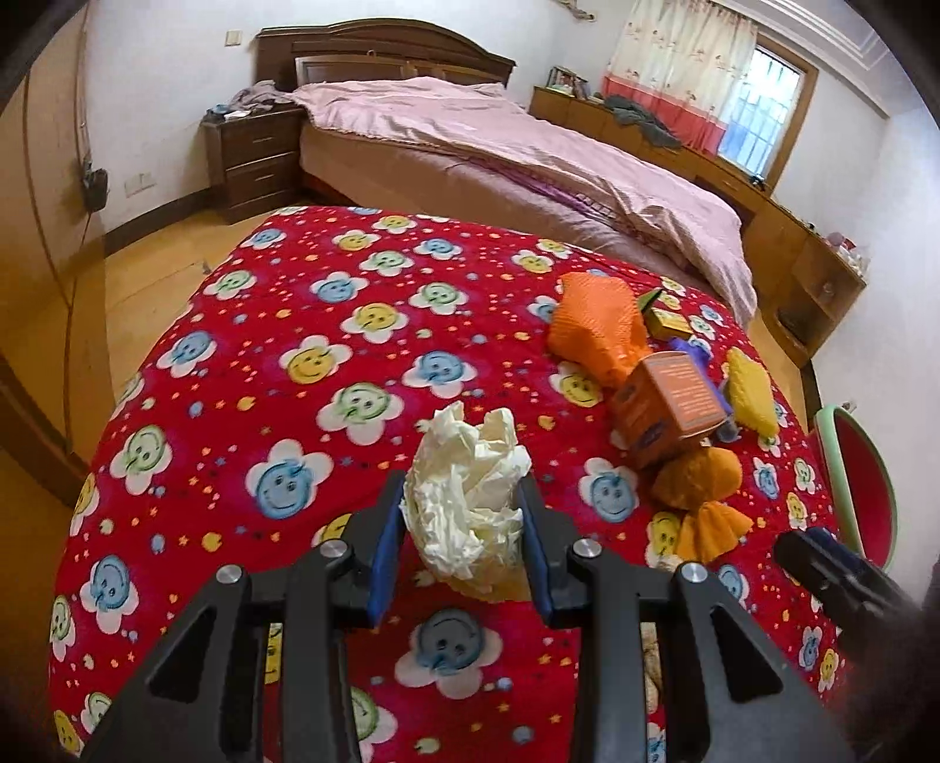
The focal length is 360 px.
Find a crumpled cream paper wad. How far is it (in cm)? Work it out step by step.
Pixel: (470, 499)
Edges: (403, 501), (513, 502)
Size in the image = √((513 - 403)² + (502 - 501)²) = 110 px
Physical size ≈ 3.2 cm
Depth = focal length · physical size / size in the image = 360 · 3.2 / 110 = 10.5 cm
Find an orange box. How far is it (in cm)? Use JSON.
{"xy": [670, 404], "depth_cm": 15.9}
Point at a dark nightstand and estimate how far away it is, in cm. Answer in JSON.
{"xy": [252, 158], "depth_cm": 114.3}
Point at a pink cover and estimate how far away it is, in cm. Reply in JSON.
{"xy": [529, 158], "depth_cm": 86.2}
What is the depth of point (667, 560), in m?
0.149
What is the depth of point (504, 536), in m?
0.092
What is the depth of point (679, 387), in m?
0.167
